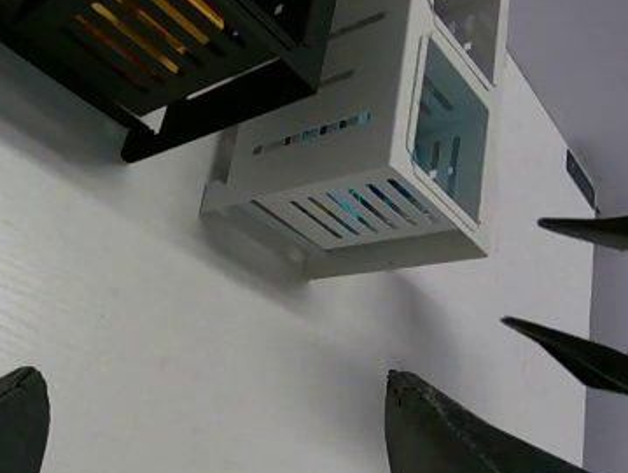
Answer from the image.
what depth is pixel [72, 97] at
Answer:
Roughly 34.8 centimeters.
What's the camera's distance to pixel [200, 360]?
Answer:
That's 38.8 centimeters.
Measure how far pixel [259, 32] and pixel [623, 118] are from each other.
Answer:
Just about 73.4 centimeters.
